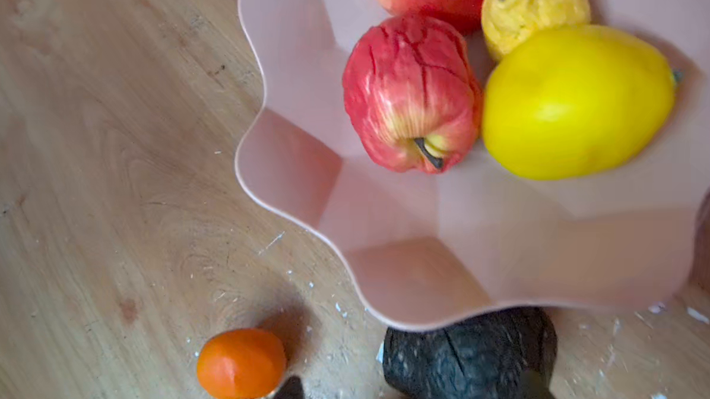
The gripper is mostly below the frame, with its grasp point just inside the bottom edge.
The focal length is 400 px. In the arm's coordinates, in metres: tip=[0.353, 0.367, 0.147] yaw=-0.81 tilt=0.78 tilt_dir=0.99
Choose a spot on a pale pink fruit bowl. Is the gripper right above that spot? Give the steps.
Pale pink fruit bowl: pixel (462, 243)
Where the gripper would land: (452, 354)
Error right in the image ≈ 0.002 m
Error up in the image ≈ 0.045 m
Image right, in the arm's axes = (cos(yaw), sin(yaw)) = (cos(-0.81), sin(-0.81)) = (0.689, -0.724)
Image up, in the arm's axes = (-sin(yaw), cos(yaw)) = (0.724, 0.689)
Move = error right * image right + error up * image up = 0.002 * (0.689, -0.724) + 0.045 * (0.724, 0.689) = (0.034, 0.030) m
New position = tip + move = (0.353, 0.367) + (0.034, 0.030) = (0.387, 0.397) m
Distance to move = sqrt(0.034^2 + 0.030^2) = 0.045 m
Lined up (within 0.02 m)? 0.045 >= 0.02, so no
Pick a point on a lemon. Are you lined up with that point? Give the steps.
Lemon: pixel (581, 92)
Where the gripper would land: (452, 354)
Error right in the image ≈ 0.056 m
Error up in the image ≈ 0.095 m
Image right, in the arm's axes = (cos(yaw), sin(yaw)) = (cos(-0.81), sin(-0.81)) = (0.689, -0.724)
Image up, in the arm's axes = (-sin(yaw), cos(yaw)) = (0.724, 0.689)
Move = error right * image right + error up * image up = 0.056 * (0.689, -0.724) + 0.095 * (0.724, 0.689) = (0.107, 0.025) m
New position = tip + move = (0.353, 0.367) + (0.107, 0.025) = (0.460, 0.392) m
Distance to move = sqrt(0.107^2 + 0.025^2) = 0.110 m
Lined up (within 0.02 m)? 0.110 >= 0.02, so no
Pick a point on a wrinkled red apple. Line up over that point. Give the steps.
Wrinkled red apple: pixel (415, 99)
Where the gripper would land: (452, 354)
Error right in the image ≈ -0.012 m
Error up in the image ≈ 0.097 m
Image right, in the arm's axes = (cos(yaw), sin(yaw)) = (cos(-0.81), sin(-0.81)) = (0.689, -0.724)
Image up, in the arm's axes = (-sin(yaw), cos(yaw)) = (0.724, 0.689)
Move = error right * image right + error up * image up = -0.012 * (0.689, -0.724) + 0.097 * (0.724, 0.689) = (0.062, 0.076) m
New position = tip + move = (0.353, 0.367) + (0.062, 0.076) = (0.415, 0.443) m
Distance to move = sqrt(0.062^2 + 0.076^2) = 0.098 m
Lined up before moving (within 0.02 m)? 0.098 >= 0.02, so no
